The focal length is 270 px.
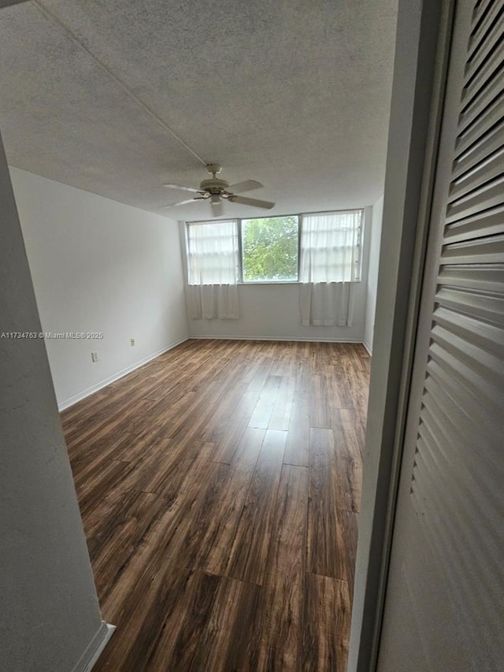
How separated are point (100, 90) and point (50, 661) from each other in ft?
7.67

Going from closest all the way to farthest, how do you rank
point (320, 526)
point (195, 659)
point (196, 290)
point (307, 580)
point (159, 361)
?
point (195, 659), point (307, 580), point (320, 526), point (159, 361), point (196, 290)

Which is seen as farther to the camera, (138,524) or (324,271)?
(324,271)

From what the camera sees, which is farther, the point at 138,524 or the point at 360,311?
the point at 360,311

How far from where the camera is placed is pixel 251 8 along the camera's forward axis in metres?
1.02

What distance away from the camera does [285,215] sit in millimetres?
4648

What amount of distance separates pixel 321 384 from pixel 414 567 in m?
2.76

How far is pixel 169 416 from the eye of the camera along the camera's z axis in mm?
2619

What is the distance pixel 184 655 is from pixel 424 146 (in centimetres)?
168

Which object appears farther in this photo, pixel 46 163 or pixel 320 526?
pixel 46 163

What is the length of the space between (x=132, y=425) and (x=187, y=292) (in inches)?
131

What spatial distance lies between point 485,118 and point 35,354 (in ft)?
3.49

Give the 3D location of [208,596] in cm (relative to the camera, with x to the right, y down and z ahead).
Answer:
(-18, 110, 115)

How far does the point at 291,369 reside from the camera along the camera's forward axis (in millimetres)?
3742

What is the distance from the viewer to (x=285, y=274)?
4934mm

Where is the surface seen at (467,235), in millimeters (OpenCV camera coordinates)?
(309, -144, 391)

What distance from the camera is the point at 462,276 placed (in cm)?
41

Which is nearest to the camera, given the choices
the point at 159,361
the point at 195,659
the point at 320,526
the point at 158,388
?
the point at 195,659

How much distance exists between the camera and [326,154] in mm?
2260

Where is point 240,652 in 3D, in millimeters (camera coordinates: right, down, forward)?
(-41, 1150, 990)

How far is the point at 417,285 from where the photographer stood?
553 millimetres

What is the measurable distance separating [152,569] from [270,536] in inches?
22.7

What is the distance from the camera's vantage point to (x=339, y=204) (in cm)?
407
